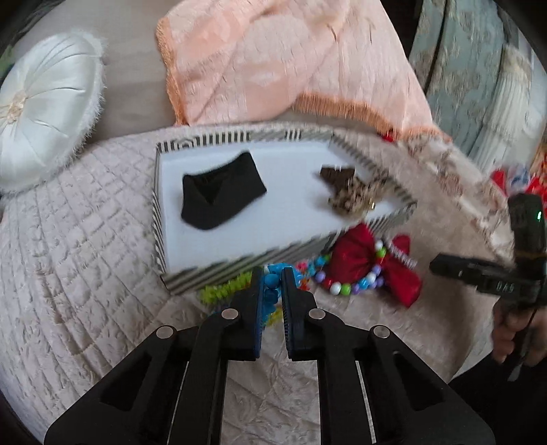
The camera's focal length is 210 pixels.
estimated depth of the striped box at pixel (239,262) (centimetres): 15
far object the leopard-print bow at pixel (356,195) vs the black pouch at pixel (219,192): leopard-print bow
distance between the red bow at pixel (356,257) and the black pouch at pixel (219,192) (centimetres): 14
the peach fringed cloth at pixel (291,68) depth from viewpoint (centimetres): 38
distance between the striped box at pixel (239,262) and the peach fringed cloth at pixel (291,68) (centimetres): 45
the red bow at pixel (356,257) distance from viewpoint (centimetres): 18
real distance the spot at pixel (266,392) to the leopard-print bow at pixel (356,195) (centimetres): 23
